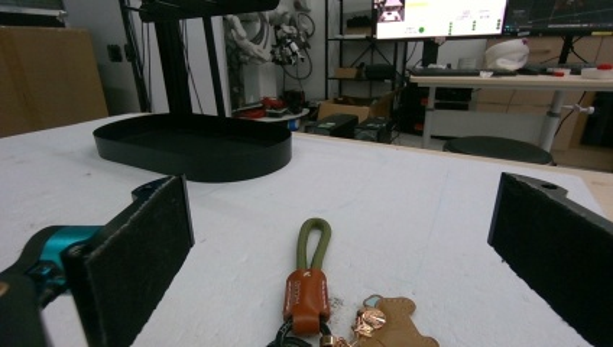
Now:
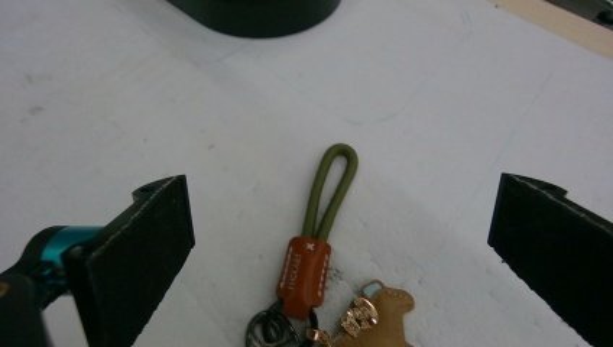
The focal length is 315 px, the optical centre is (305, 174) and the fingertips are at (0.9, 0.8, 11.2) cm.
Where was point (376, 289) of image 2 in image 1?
[376, 300]
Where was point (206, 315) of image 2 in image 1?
out of view
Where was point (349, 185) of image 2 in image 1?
[328, 241]
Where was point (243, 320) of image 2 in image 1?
out of view
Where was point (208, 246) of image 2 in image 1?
[209, 304]
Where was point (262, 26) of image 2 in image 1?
[236, 171]
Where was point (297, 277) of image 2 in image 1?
[300, 295]
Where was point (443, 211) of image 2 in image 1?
[411, 246]
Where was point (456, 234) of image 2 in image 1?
[428, 257]
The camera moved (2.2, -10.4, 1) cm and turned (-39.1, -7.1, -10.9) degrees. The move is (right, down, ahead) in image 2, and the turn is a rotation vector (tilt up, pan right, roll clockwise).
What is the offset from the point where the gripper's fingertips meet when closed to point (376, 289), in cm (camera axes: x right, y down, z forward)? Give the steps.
Match in image 1: (376, 300)
Lens distortion: small
With the camera's turn undone = (376, 300) rotated by (39.1, 7.1, 10.9) degrees = (411, 93)
Parallax in y = 93 - 289 = -196 px
Pixels from centre = 93 - 174 = -81 px
Depth = (focal length · move down - pixels from centre · move ahead) / parallax = (315 · (-10.4) - (-81) · 1) / (-196) = (-3276 - (-81)) / (-196) = -3195 / (-196) = 16.3 cm
Right of the camera = (x - centre x) · depth / focal length = (376 - 305) · 16.3 / 315 = 3.7 cm
Down from the camera = (y - centre y) · depth / focal length = (289 - 174) · 16.3 / 315 = 6.0 cm
Offset = (right, down, depth) - fingertips = (3.7, 6.0, 16.3) - (0.9, 0.8, 11.2) = (2.8, 5.2, 5.1) cm
Is that point where the fingertips would close? no
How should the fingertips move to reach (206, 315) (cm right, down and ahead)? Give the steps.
Match in image 1: out of view, so can't triangulate
Estimated depth ≈ 15.7 cm
Right of the camera = (x - centre x) · depth / focal length = (206 - 305) · 15.7 / 315 = -4.9 cm
Down from the camera = (y - centre y) · depth / focal length = (315 - 174) · 15.7 / 315 = 7.0 cm
Offset = (right, down, depth) - fingertips = (-4.9, 7.0, 15.7) - (0.9, 0.8, 11.2) = (-5.8, 6.2, 4.5) cm
Is that point where the fingertips would close? no
